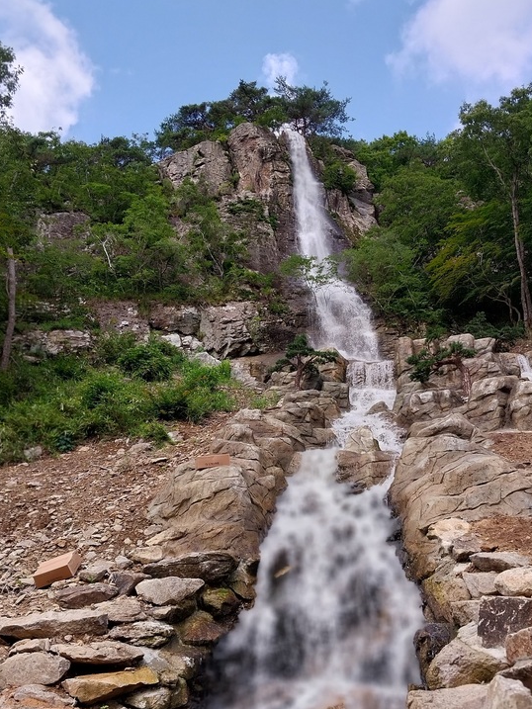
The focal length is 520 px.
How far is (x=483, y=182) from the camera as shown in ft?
70.4

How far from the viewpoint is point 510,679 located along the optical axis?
379cm

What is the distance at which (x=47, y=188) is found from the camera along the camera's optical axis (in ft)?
94.2

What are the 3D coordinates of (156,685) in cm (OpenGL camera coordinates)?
(-112, -338, -520)

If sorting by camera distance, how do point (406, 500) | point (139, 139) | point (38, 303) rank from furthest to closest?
point (139, 139) → point (38, 303) → point (406, 500)

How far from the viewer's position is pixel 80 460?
11.0 metres

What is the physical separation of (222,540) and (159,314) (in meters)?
14.3

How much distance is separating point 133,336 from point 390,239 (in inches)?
491

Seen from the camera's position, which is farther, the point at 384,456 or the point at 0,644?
the point at 384,456

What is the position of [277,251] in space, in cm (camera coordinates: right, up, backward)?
(62, 550, -2839)

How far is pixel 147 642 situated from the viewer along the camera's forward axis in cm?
577

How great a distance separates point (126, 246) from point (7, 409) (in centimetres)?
1237

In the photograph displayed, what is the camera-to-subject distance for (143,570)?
7.09m

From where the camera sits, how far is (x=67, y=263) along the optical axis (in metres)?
21.0

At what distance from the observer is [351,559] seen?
28.7ft

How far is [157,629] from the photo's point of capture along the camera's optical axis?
5.94m

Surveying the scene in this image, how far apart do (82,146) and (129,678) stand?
32039 mm

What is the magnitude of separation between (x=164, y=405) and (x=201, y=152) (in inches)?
1000

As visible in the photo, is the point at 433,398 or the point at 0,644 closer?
the point at 0,644

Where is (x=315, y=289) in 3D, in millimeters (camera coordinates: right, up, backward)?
(2332, 3018, -24480)

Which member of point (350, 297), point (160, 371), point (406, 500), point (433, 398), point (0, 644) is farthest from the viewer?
point (350, 297)

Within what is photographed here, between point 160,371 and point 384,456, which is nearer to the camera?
point 384,456

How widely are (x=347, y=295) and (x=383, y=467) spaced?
45.7ft
